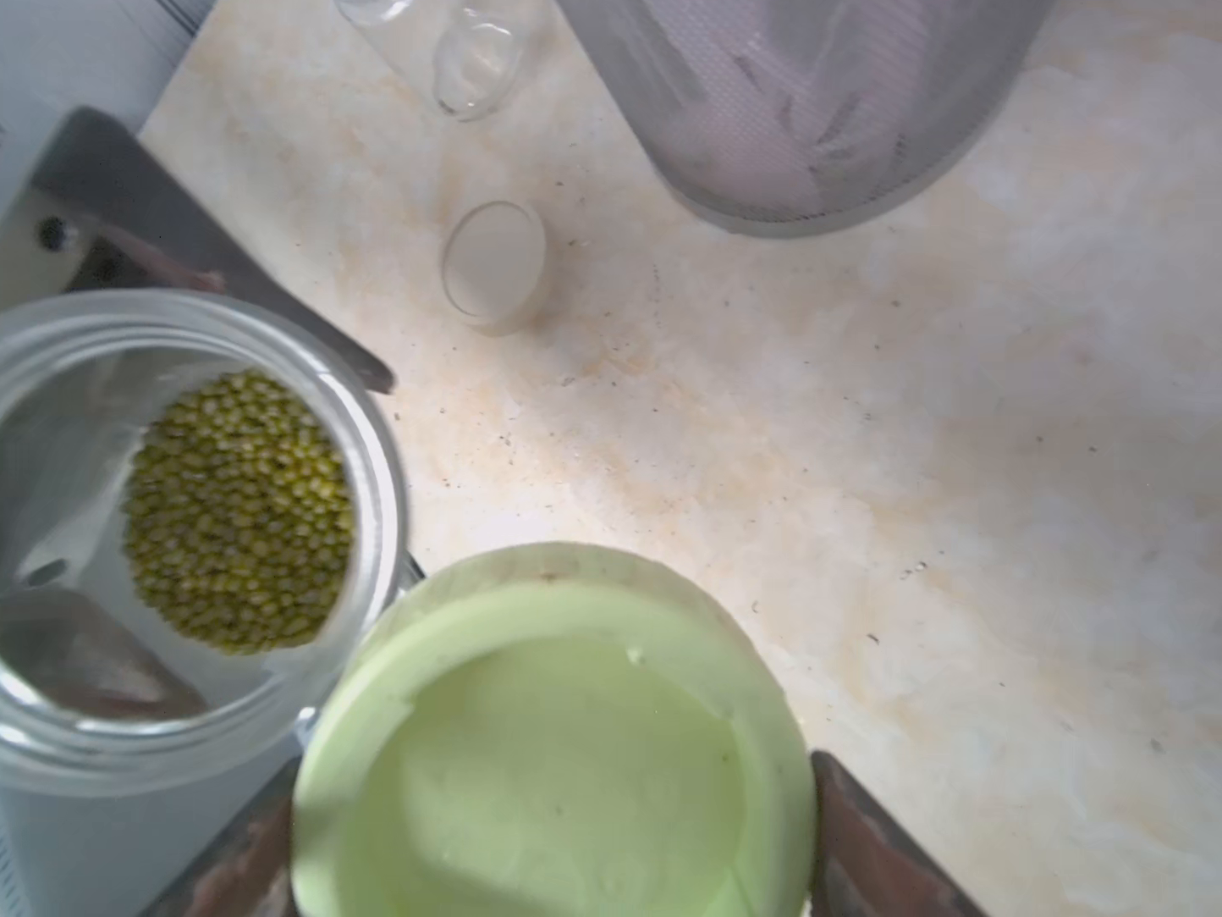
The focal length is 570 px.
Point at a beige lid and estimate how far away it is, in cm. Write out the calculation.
Location: (494, 266)
Edges: (494, 199), (494, 334)
Apparent span = 334 - 199 = 135 px
True span ≈ 8.2 cm
Distance from the camera = focal length · true span / apparent span = 570 · 8.2 / 135 = 34.6 cm
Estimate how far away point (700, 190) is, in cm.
28.7
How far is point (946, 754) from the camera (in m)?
0.242
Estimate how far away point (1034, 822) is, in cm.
22.7
